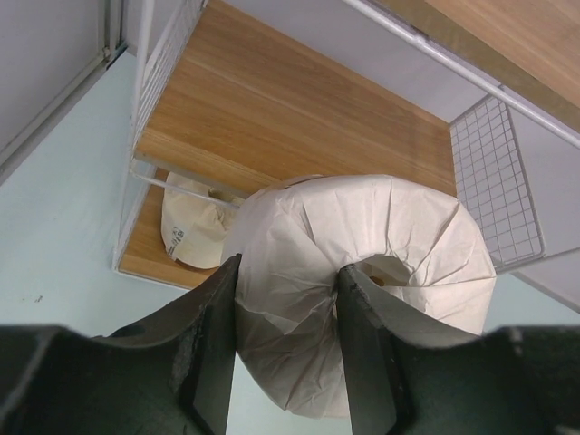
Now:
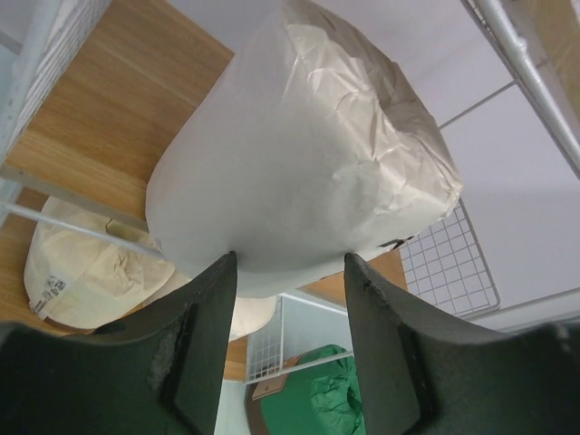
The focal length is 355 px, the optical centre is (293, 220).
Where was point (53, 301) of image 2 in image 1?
[178, 246]
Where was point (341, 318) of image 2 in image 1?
hidden
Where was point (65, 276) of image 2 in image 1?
[183, 227]
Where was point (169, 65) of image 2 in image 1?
[239, 63]
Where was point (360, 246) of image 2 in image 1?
moved
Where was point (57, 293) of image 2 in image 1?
[180, 240]
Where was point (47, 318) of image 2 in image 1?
[177, 259]
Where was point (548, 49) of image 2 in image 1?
[438, 38]
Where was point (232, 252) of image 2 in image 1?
moved
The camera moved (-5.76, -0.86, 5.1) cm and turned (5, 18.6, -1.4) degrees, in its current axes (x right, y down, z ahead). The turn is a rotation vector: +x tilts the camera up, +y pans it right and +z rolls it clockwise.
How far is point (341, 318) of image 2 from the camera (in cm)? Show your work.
In image 1: hidden, so can't triangulate
Estimated depth ≈ 63.6 cm
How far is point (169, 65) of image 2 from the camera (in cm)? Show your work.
In image 1: (239, 63)
Lens distortion: small
Without the rotation = (239, 63) rotated by (-5, -18.6, 1.4) degrees = (119, 82)
Parallax in x = 119 − 169 = -50 px
Pixels from centre = 119 − 293 = -174 px
Depth = (focal length × move right − pixels from centre × move ahead) ÷ parallax = (355 × (-5.76) − (-174) × 5.1) ÷ (-50) = (-2044.8 − (-887.4)) ÷ (-50) = -1157.4 ÷ (-50) = 23.1 cm
